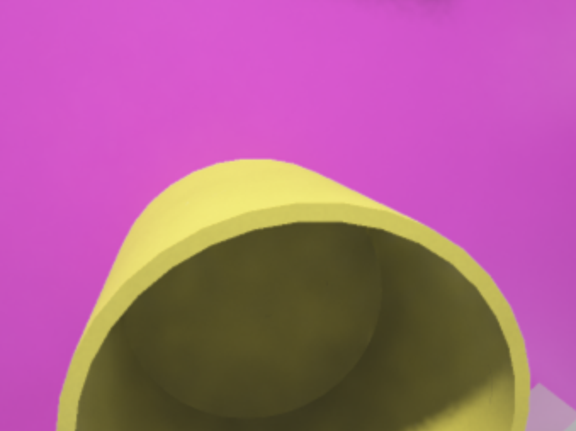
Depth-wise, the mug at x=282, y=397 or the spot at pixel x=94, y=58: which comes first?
spot at pixel x=94, y=58
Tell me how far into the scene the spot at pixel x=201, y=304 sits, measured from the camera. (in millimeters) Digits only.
163
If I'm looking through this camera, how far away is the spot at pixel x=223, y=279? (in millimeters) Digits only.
163
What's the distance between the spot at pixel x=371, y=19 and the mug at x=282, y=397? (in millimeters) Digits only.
118
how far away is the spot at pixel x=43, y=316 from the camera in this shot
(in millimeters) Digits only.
159
